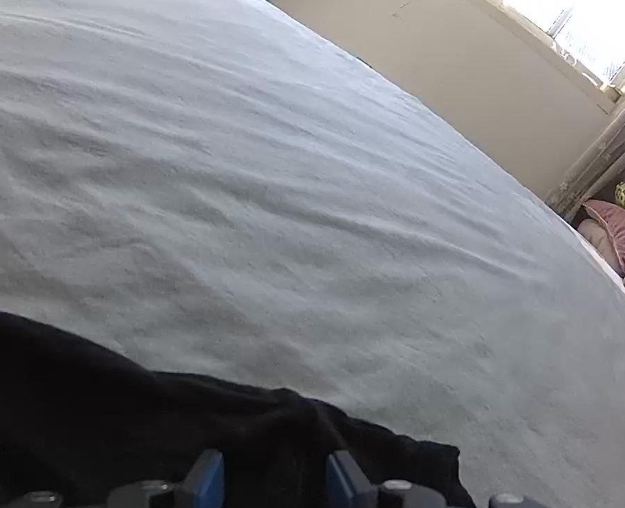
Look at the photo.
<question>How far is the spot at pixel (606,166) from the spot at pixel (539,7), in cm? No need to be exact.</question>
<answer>roughly 81 centimetres</answer>
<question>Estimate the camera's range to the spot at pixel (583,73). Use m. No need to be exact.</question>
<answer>roughly 1.99 metres</answer>
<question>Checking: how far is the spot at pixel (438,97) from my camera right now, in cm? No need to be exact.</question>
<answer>roughly 220 centimetres</answer>
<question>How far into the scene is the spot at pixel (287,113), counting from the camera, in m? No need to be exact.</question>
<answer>roughly 0.53 metres</answer>
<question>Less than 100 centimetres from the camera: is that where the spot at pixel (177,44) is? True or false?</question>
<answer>true</answer>
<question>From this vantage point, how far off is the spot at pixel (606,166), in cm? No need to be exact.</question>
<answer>roughly 189 centimetres</answer>
